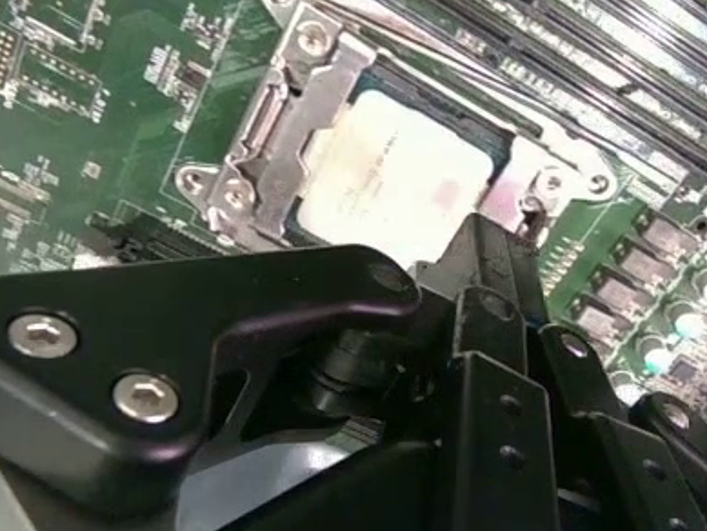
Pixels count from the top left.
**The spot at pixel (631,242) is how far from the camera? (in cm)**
19.4 centimeters

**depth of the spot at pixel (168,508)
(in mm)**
76 millimeters

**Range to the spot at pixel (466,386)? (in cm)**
9.2 centimeters

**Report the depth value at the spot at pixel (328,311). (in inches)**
4.0 inches

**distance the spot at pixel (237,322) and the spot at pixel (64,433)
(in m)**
0.026 meters

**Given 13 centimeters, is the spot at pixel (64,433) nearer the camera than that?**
Yes

